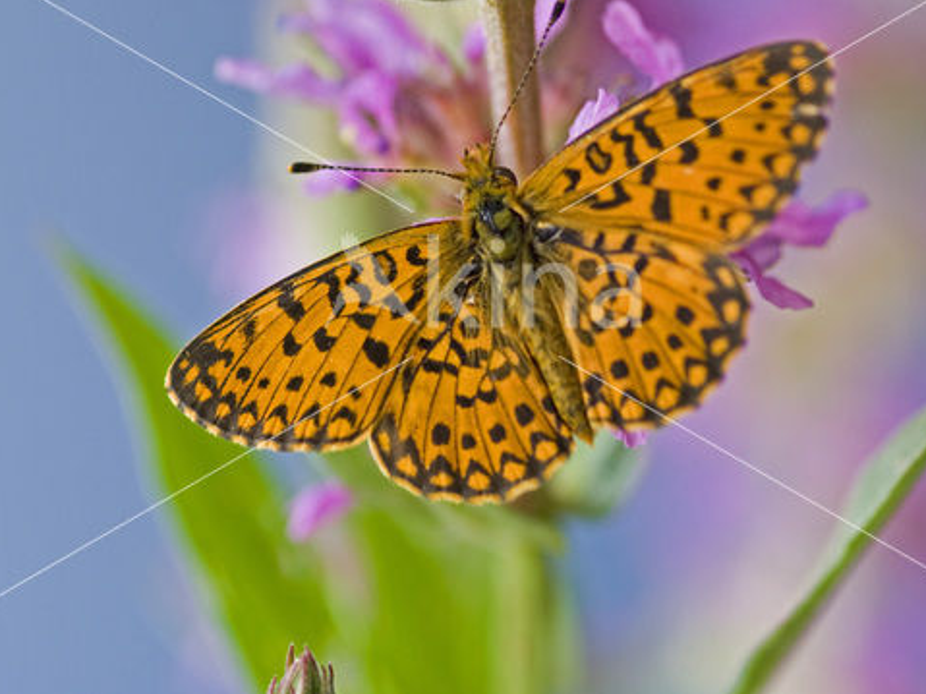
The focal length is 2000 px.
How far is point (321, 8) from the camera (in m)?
0.123
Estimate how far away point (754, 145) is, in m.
0.097
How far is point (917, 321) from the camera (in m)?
0.165
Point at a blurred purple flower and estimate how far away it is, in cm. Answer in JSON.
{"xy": [393, 74], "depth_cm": 12.0}
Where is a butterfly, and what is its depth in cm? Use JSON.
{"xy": [526, 296], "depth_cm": 10.6}
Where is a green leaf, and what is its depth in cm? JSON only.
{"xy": [211, 495], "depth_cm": 12.8}
